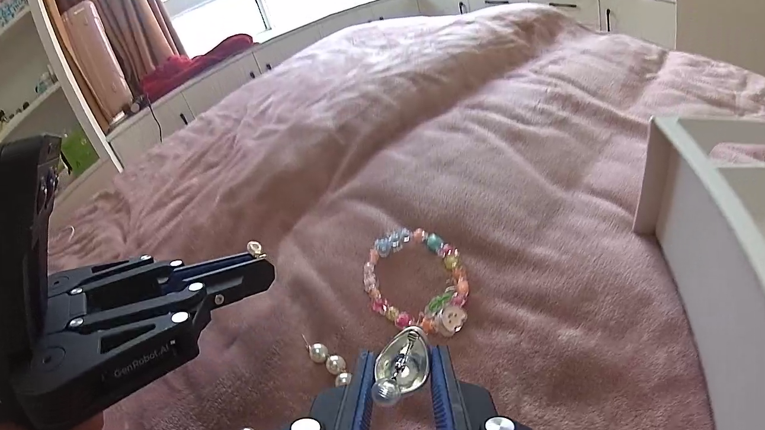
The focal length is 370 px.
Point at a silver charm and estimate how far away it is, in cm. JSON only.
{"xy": [402, 366], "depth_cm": 12.0}
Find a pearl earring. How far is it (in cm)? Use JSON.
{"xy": [316, 350], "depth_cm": 21.8}
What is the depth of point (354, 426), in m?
0.08
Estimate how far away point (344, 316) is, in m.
0.23
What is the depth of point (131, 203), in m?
0.55
